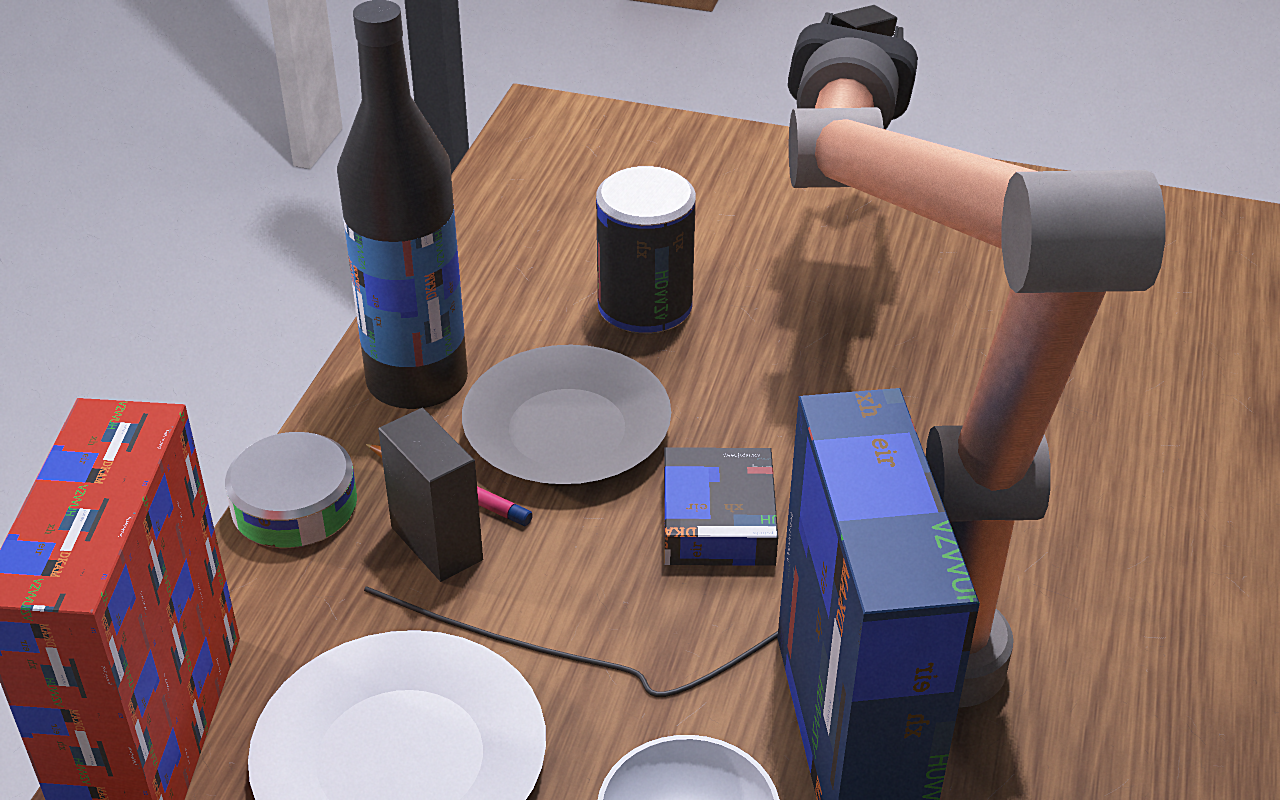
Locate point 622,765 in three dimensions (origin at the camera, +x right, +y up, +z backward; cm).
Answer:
(-1.0, -20.8, -95.6)

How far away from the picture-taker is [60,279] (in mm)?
2838

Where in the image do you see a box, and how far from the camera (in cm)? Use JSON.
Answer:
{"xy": [431, 493], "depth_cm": 104.6}

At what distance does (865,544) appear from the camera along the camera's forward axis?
844 mm

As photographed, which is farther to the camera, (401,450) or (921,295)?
(921,295)

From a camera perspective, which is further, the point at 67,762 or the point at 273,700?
the point at 273,700

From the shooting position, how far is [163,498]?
0.905 m

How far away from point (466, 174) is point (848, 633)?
0.731m

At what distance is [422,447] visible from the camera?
3.483ft

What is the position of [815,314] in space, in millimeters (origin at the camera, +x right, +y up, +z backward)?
(137, 67, -1313)

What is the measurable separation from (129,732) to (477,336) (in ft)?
1.611

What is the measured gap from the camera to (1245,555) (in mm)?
1121

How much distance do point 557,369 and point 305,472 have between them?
0.213m

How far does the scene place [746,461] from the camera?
114.6 cm

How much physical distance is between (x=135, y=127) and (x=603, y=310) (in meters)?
2.161

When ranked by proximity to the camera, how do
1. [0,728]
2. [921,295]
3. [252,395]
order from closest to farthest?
[921,295] → [0,728] → [252,395]

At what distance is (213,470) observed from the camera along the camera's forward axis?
248.9cm

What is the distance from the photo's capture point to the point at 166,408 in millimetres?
928
